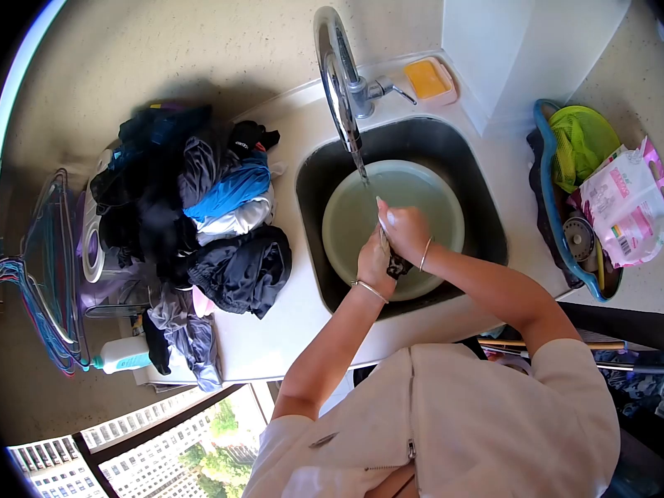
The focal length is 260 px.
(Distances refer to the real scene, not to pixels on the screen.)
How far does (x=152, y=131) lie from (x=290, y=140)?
11.93 inches

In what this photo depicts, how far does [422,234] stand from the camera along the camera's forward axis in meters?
0.364

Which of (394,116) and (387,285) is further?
(394,116)

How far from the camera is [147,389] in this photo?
21.98 inches

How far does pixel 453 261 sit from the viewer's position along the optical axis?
33.5cm

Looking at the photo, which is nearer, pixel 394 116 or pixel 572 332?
pixel 572 332

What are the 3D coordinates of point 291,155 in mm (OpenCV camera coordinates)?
(-89, -202, 524)

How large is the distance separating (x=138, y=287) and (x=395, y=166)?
739 millimetres

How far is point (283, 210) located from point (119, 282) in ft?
1.647

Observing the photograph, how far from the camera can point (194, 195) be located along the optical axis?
0.380 meters

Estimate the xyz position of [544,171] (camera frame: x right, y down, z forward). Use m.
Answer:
(0.347, -0.133, 0.297)

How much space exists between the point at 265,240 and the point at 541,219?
0.511 meters

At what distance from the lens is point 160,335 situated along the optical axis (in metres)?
0.512

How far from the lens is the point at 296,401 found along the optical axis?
1.031 ft

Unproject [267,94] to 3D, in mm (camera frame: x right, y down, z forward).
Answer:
(-148, -344, 479)

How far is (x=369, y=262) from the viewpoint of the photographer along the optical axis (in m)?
0.357

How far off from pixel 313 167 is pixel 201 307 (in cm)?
41.4

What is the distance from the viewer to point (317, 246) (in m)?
0.585

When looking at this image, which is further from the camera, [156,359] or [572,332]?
[156,359]

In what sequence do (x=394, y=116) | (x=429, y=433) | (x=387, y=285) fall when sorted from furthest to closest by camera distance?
(x=394, y=116)
(x=387, y=285)
(x=429, y=433)

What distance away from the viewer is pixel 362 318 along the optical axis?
0.346 meters

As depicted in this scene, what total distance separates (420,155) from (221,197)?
46.6 cm

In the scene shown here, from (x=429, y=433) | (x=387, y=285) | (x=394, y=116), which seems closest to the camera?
(x=429, y=433)
